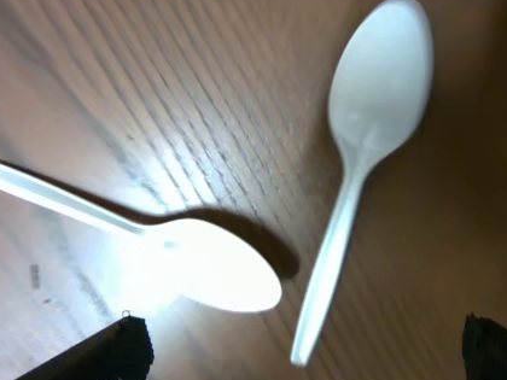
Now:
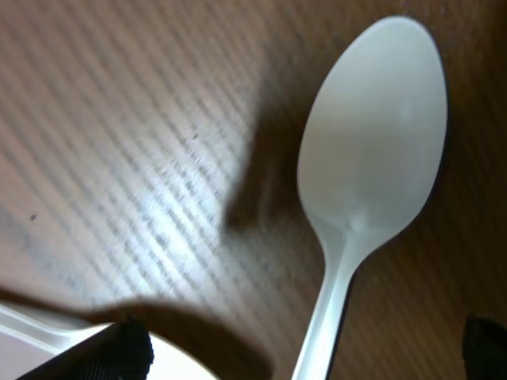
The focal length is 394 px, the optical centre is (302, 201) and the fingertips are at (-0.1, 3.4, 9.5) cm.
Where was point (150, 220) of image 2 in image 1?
[218, 141]
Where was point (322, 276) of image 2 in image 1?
[342, 181]
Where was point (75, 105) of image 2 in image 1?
[172, 53]
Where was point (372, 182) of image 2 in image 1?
[379, 112]
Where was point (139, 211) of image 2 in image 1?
[211, 134]
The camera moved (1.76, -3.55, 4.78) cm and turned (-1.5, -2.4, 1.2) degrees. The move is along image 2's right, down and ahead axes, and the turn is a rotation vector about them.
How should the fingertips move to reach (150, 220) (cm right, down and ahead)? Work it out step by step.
In image 1: (218, 141)
Lens distortion: small
Corrected for the turn = (218, 141) rotated by (1.5, 2.4, -1.2) degrees = (233, 133)
Shift in y = 133 - 220 = -87 px
Pixels from centre = 133 - 201 = -68 px
Depth = (focal length * move down - pixels from centre * move ahead) / shift = (394 * (-3.55) - (-68) * 4.78) / (-87) = (-1398.7 - (-325.04)) / (-87) = -1073.66 / (-87) = 12.3 cm
Right of the camera = (x - centre x) * depth / focal length = (150 - 302) * 12.3 / 394 = -4.7 cm
Down from the camera = (y - centre y) * depth / focal length = (220 - 201) * 12.3 / 394 = 0.6 cm
Offset = (right, down, depth) - fingertips = (-4.7, 0.6, 12.3) - (-0.1, 3.4, 9.5) = (-4.6, -2.8, 2.8) cm
Between the fingers? no
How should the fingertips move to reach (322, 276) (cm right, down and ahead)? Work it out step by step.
In image 1: (342, 181)
Lens distortion: small
Corrected for the turn = (342, 181) rotated by (1.5, 2.4, -1.2) degrees = (358, 169)
Shift in y = 169 - 276 = -107 px
Pixels from centre = 169 - 201 = -32 px
Depth = (focal length * move down - pixels from centre * move ahead) / shift = (394 * (-3.55) - (-32) * 4.78) / (-107) = (-1398.7 - (-152.96)) / (-107) = -1245.74 / (-107) = 11.6 cm
Right of the camera = (x - centre x) * depth / focal length = (322 - 302) * 11.6 / 394 = 0.6 cm
Down from the camera = (y - centre y) * depth / focal length = (276 - 201) * 11.6 / 394 = 2.2 cm
Offset = (right, down, depth) - fingertips = (0.6, 2.2, 11.6) - (-0.1, 3.4, 9.5) = (0.7, -1.2, 2.1) cm
Between the fingers? no
